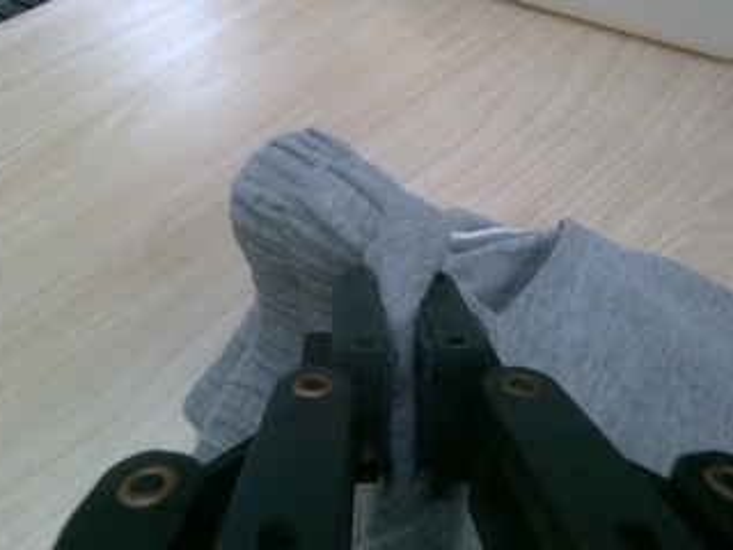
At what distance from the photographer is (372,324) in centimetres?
8.7

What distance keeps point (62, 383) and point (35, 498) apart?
0.04 m

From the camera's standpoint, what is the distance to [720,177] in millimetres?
267

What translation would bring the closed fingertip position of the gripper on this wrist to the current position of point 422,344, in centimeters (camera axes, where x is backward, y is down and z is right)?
(2.8, 0.4, 0.6)

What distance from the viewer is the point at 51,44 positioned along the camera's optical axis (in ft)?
0.89

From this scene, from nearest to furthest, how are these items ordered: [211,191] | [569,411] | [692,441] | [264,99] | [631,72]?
[569,411] → [692,441] → [211,191] → [264,99] → [631,72]

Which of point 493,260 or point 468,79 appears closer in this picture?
point 493,260

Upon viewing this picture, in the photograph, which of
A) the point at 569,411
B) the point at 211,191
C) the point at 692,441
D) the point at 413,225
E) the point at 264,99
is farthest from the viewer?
the point at 264,99

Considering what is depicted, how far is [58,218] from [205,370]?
0.11 m

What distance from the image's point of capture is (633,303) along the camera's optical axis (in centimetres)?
20.4

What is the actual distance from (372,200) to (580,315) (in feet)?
0.38

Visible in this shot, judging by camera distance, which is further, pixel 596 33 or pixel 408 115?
pixel 596 33

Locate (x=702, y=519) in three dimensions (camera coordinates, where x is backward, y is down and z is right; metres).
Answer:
(-0.055, 0.026, 0.036)

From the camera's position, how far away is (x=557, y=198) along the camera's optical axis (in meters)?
0.25

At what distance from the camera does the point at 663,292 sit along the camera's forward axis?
0.701 feet

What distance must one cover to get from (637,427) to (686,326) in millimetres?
49

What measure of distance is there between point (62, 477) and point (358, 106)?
0.22m

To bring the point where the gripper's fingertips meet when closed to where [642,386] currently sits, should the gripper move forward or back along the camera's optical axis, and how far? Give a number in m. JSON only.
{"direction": "forward", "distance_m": 0.079}

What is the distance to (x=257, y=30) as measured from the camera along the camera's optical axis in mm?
289

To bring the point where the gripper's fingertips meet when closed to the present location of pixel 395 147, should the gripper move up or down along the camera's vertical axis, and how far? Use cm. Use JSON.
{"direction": "up", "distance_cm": 7.4}

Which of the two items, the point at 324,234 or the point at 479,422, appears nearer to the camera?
the point at 479,422

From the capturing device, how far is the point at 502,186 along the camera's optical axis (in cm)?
25.4

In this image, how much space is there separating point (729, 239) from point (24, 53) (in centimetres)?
38.6

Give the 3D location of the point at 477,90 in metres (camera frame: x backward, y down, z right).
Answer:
(-0.281, -0.103, 0.062)

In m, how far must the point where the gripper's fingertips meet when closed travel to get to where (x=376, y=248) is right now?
0.01

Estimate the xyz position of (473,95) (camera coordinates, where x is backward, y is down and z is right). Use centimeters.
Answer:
(-27.9, -10.0, 5.9)

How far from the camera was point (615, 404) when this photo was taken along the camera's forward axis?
189mm
